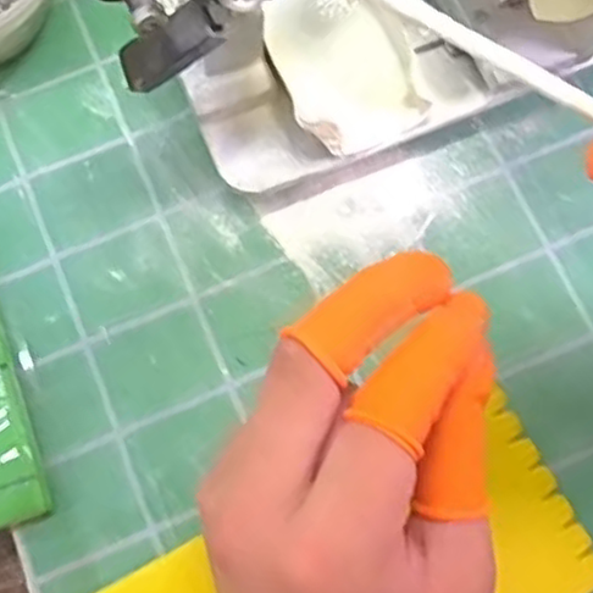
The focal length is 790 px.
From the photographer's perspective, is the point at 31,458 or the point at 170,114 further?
the point at 170,114

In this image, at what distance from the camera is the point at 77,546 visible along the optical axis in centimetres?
30.0

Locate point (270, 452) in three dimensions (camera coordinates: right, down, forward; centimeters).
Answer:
(-0.7, 4.0, 21.3)

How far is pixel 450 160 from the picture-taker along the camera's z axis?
34.1cm

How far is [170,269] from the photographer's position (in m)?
0.324

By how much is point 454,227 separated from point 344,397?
0.454ft

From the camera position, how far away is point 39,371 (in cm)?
30.8

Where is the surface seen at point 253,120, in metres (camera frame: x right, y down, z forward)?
(-0.017, -0.071, 0.315)

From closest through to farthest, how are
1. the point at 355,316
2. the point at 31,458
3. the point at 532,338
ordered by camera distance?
the point at 355,316 < the point at 31,458 < the point at 532,338

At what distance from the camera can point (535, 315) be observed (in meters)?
0.329

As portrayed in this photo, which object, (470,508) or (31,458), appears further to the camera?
(31,458)

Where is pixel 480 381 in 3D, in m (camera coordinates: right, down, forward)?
(0.054, 0.024, 0.241)

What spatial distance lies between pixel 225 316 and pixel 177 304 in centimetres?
2.0

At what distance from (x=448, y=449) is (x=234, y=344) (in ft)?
0.366

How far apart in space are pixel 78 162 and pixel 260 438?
171mm

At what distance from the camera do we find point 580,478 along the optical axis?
0.320 meters

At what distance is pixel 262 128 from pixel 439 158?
0.260ft

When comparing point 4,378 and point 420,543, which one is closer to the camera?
point 420,543

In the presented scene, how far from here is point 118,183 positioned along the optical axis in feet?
1.083

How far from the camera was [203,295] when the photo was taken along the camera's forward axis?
324 millimetres

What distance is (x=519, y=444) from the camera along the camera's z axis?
309mm

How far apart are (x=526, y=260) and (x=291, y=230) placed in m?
0.097

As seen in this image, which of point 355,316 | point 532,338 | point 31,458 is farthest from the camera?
point 532,338
